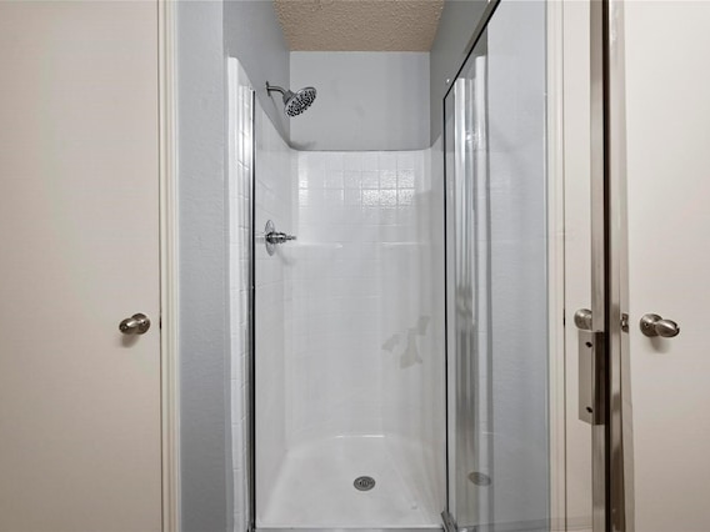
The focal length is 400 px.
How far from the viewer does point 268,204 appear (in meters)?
1.46

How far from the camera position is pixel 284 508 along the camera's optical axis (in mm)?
1350

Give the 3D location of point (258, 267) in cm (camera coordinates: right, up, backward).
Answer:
(-32, -1, -132)

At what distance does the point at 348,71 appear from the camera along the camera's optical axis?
5.56 feet

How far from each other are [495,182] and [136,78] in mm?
915

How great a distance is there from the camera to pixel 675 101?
28 centimetres

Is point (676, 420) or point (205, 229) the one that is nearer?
point (676, 420)

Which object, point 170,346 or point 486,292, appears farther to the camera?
point 170,346

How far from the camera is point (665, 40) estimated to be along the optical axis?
0.28 m

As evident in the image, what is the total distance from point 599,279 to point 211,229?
0.96 meters

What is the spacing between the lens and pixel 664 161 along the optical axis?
28 centimetres

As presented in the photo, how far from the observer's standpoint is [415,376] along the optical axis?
147 cm

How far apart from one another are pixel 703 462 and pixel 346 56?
1739 mm

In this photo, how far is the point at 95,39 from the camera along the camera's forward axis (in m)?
1.02

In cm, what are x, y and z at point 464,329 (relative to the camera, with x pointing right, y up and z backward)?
(28, -16, -102)

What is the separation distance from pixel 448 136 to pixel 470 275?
48cm

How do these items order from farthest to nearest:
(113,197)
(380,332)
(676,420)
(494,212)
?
(380,332) → (113,197) → (494,212) → (676,420)

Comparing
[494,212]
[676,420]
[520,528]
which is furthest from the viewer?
[494,212]

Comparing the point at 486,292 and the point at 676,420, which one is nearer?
the point at 676,420

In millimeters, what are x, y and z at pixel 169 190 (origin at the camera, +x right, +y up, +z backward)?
(-476, 194, -1034)

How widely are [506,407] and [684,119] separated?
1.75ft

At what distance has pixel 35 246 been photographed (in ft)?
3.41

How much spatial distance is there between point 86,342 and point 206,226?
0.43m
